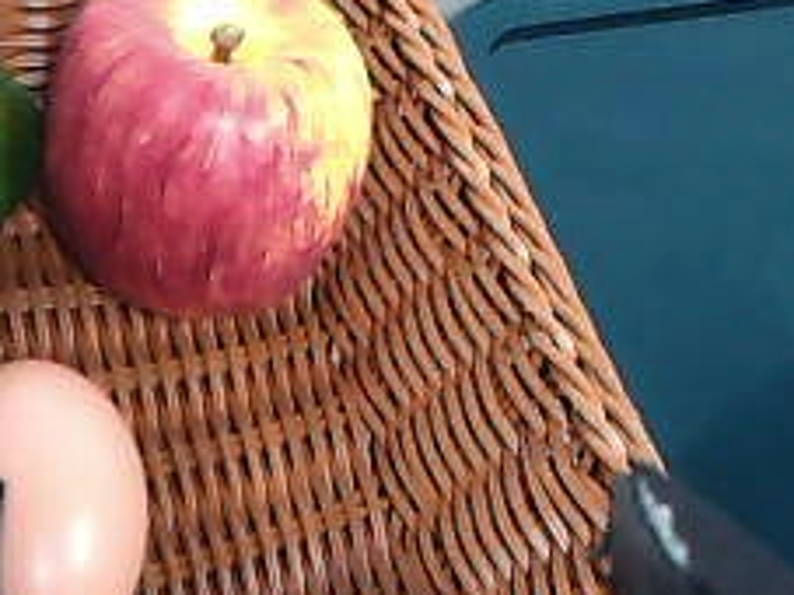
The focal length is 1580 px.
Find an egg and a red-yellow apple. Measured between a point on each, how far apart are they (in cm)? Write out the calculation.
Egg: at (36, 428), depth: about 30.0 cm
Red-yellow apple: at (215, 96), depth: about 31.8 cm
Offset in the image plane: about 7.1 cm
Depth offset = 31.8 - 30.0 = 1.8 cm
Total distance = sqrt(offset in the image plane^2 + depth offset^2) = sqrt(7.1^2 + 1.8^2) = 7.3 cm
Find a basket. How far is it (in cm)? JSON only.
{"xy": [386, 456], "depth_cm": 35.4}
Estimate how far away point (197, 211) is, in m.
0.322
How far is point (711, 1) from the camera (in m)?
0.475
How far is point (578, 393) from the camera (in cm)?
31.6
